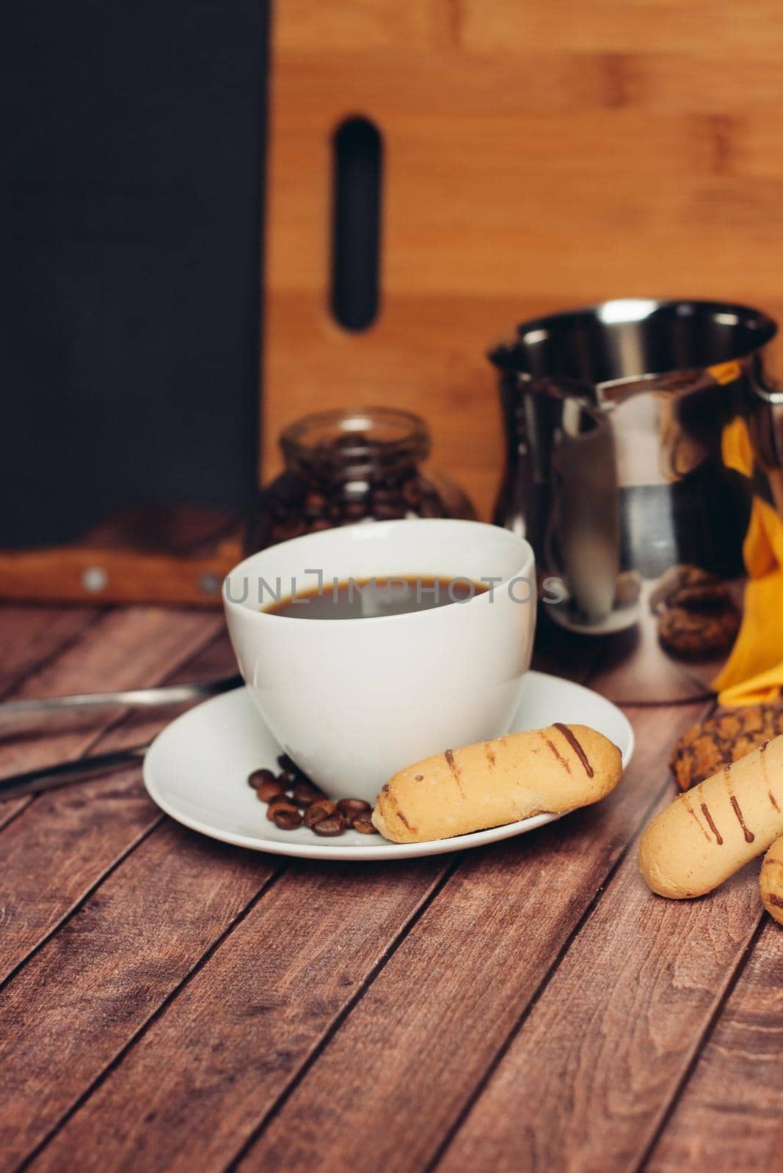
Which of the glass jar of coffee beans and the elongated cookie @ (497, 783) is at the front, depth-wise? the elongated cookie
Tell me the distance from the viewpoint to the surface at (85, 868). Give it in mm. approx. 648 mm
Is the white coffee cup located more distant from the camera compared to the surface at (175, 282)? Return a boolean. false
What is the distance between the camera and the white saucer, in mm? approx. 692 mm
Tell me how far into the scene the surface at (77, 512) sits, measured from the camera. Give it in mm. approx. 953 mm
